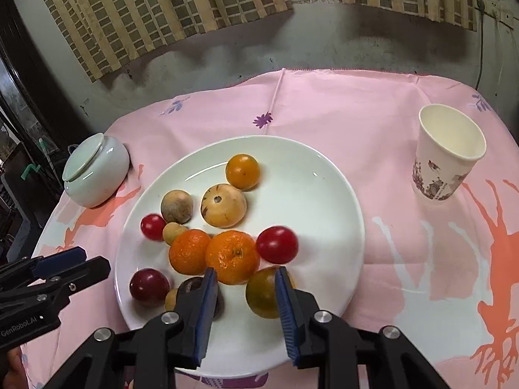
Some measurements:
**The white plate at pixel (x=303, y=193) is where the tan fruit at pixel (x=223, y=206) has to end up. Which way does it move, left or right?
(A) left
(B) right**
B

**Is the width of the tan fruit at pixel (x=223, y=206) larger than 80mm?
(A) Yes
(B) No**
B

